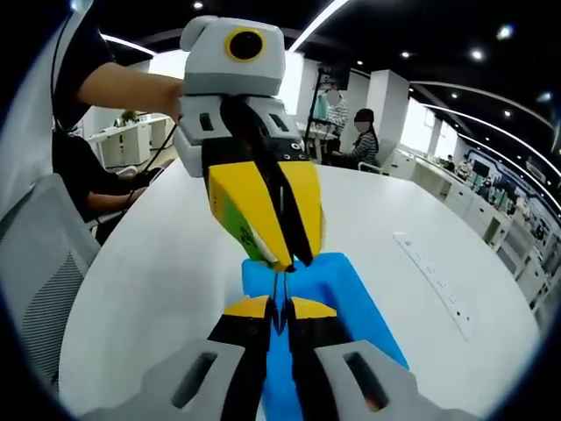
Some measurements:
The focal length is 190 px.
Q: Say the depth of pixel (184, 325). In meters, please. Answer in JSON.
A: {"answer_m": 0.150}
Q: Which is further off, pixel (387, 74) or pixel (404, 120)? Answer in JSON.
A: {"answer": "pixel (404, 120)"}
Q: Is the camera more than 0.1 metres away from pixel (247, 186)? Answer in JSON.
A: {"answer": false}
